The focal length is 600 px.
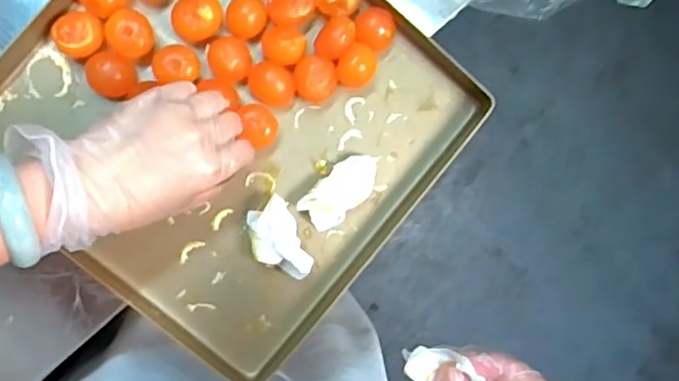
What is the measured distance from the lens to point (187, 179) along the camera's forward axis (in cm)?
35.7

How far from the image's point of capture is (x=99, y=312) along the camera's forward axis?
43.7cm

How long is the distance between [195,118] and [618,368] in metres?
1.402

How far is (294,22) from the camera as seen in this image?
1.393ft

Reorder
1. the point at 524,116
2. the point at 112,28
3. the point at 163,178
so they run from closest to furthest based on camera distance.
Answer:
the point at 163,178 < the point at 112,28 < the point at 524,116

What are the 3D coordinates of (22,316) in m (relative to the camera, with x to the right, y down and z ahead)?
(-0.229, 0.091, 0.431)

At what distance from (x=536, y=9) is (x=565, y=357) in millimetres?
1148

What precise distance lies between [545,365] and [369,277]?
459 millimetres

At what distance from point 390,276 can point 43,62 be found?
107.3 centimetres

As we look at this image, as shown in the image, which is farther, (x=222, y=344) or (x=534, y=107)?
(x=534, y=107)

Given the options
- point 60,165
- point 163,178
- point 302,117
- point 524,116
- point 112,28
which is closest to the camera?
point 60,165

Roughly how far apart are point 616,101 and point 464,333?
2.306 feet

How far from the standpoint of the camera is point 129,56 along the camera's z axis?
41.6cm

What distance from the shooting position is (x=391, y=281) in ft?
4.588

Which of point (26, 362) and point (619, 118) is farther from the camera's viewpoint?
point (619, 118)

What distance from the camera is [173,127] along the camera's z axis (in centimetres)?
35.3

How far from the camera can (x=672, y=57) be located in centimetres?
146.1

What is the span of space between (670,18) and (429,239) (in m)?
0.788

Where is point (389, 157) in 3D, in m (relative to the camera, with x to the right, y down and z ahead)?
(0.038, -0.025, 0.460)

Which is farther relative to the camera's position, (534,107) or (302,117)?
(534,107)

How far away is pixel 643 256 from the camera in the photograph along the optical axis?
60.45 inches

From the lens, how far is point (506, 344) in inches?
54.80

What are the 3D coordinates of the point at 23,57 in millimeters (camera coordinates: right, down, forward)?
(-220, -93, 416)
